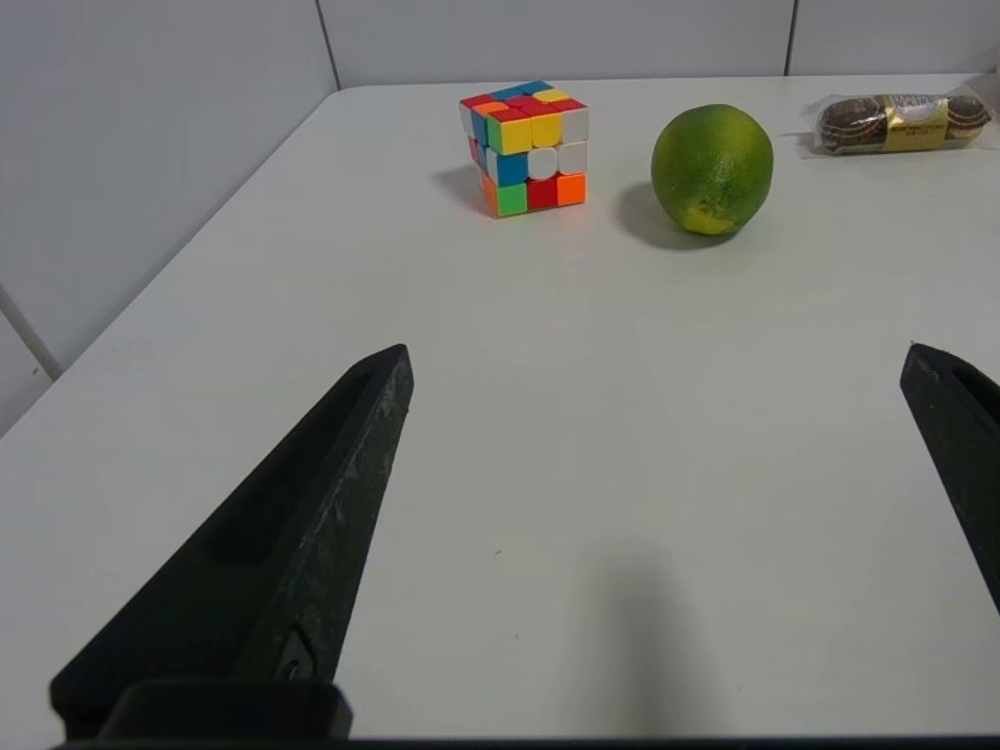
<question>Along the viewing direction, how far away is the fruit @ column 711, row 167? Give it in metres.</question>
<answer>approximately 0.332 metres</answer>
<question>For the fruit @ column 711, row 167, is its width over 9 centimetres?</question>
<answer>no</answer>
